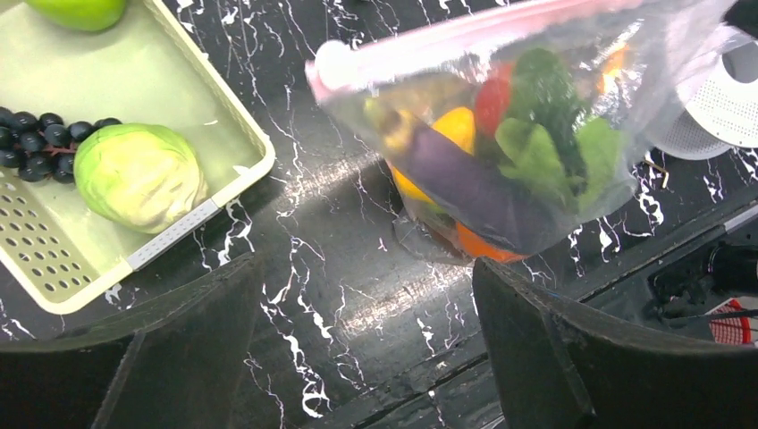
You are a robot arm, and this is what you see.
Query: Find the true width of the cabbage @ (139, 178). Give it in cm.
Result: 8.9 cm
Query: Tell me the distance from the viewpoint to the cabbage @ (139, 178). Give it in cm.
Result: 28.3 cm
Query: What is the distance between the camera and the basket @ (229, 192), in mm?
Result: 308 mm
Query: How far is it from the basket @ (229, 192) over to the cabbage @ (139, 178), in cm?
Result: 6.3 cm
